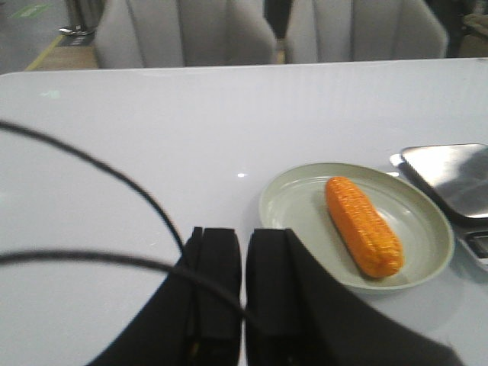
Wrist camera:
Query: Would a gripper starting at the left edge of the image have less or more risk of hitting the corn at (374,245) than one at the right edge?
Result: less
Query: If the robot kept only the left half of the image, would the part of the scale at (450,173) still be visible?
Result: no
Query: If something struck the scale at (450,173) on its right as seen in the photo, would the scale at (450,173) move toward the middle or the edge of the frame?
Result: the middle
